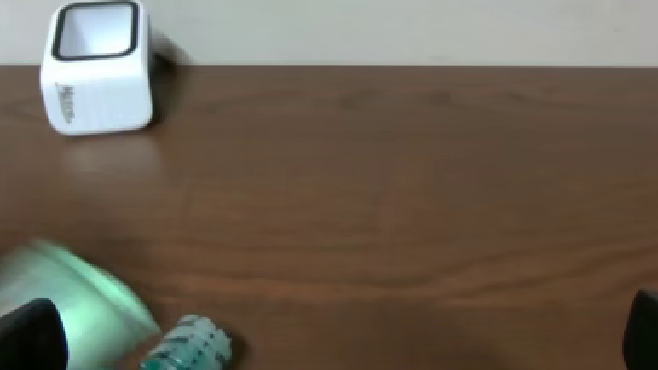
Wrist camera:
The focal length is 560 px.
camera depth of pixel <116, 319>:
297 millimeters
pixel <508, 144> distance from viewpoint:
459 millimeters
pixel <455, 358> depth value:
289 millimeters
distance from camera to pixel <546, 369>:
282 millimeters
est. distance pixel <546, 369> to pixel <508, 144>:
222 millimeters
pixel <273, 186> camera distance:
416 millimeters
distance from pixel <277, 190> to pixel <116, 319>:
152 millimeters
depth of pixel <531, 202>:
394 millimeters
